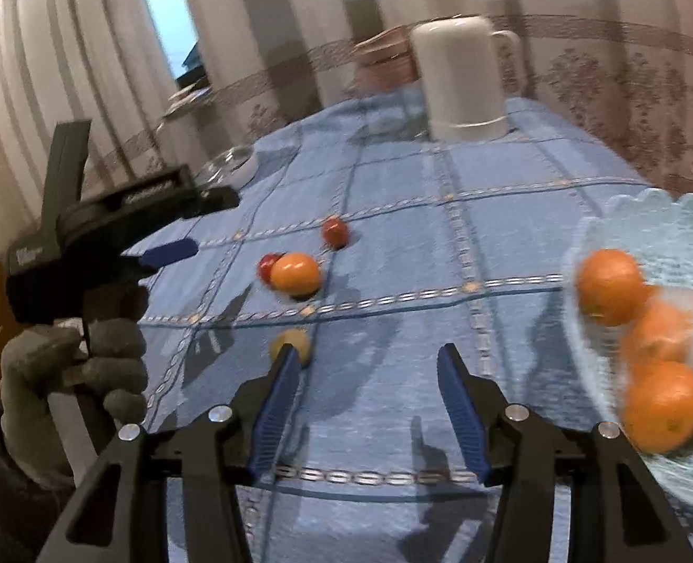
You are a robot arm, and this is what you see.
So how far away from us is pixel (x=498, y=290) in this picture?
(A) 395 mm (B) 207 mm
B
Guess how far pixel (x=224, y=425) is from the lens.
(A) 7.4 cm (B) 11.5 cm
A
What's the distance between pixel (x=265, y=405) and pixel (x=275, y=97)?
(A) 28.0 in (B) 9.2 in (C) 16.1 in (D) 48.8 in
A
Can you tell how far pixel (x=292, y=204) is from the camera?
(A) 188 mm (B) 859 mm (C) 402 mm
C
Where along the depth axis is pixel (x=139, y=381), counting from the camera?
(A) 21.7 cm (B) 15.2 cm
B
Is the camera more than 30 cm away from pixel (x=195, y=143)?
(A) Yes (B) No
A
